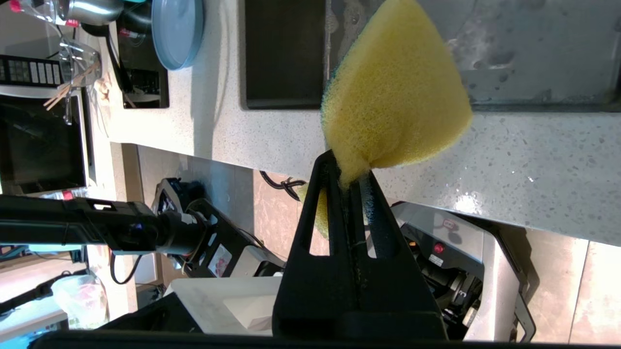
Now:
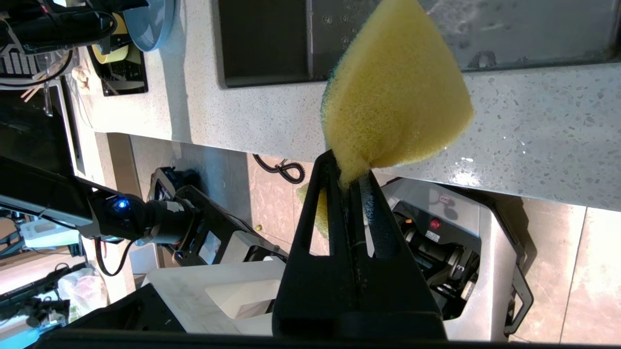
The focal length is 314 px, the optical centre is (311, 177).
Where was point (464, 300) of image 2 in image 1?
[465, 327]
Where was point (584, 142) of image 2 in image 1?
[587, 181]
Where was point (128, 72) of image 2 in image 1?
[150, 88]
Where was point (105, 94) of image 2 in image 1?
[124, 106]
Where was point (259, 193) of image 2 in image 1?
[263, 208]
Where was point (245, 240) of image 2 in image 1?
[256, 255]
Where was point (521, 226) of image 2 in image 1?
[524, 254]
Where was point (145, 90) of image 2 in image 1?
[166, 105]
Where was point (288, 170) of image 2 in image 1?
[293, 187]
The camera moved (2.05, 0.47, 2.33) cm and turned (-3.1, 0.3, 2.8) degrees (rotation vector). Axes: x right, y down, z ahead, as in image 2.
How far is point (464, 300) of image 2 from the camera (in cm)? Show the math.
In image 1: (465, 327)
Lens distortion: small
With the camera's turn undone = (465, 327) rotated by (3.1, -0.3, -2.8) degrees = (466, 299)
Disparity in x = 466 - 464 = 2 px, too small to triangulate
Depth ≈ 101.0 cm
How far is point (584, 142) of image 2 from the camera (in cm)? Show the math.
In image 1: (587, 181)
Lens distortion: too large to triangulate
Depth ≈ 22.0 cm
